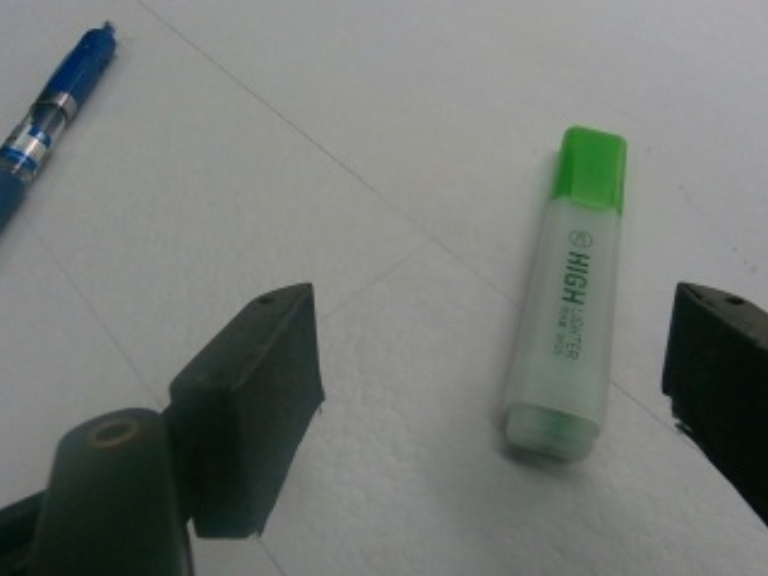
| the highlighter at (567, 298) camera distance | 14.6 cm. |
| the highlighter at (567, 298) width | 2.5 cm. |
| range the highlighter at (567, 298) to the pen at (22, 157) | 18.2 cm. |
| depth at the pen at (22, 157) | 17.1 cm. |
